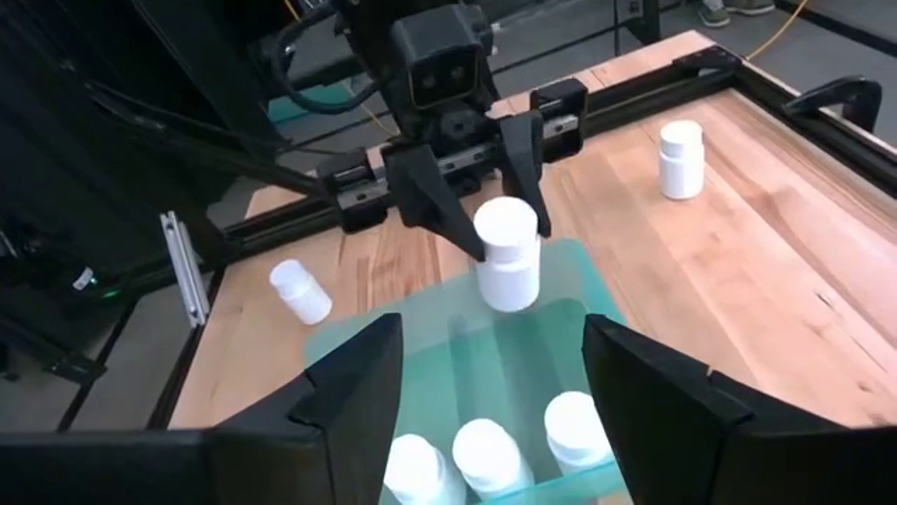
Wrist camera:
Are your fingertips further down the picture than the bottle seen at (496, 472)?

no

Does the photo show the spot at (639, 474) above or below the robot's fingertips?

below

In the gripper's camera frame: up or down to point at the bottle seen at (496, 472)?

down

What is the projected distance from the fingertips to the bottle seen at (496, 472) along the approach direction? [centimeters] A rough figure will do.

11

